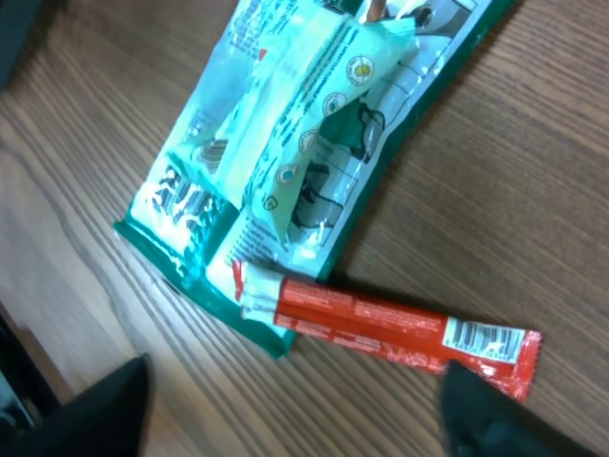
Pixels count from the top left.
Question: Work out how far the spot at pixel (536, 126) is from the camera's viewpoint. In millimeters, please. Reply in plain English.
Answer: Looking through the camera, the spot at pixel (536, 126) is about 186 millimeters away.

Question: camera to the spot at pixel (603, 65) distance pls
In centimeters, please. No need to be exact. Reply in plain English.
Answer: The spot at pixel (603, 65) sits 18 centimeters from the camera.

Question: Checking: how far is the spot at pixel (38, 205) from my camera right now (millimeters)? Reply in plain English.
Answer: From the viewpoint of this photo, the spot at pixel (38, 205) is 340 millimeters away.

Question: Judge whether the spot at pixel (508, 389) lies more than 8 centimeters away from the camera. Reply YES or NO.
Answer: YES

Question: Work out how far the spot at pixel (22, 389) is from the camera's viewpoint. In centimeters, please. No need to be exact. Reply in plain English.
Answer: The distance between the lens and the spot at pixel (22, 389) is 32 centimeters.

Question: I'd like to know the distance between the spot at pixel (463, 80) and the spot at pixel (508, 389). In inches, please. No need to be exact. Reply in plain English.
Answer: The spot at pixel (463, 80) and the spot at pixel (508, 389) sit about 6 inches from each other.

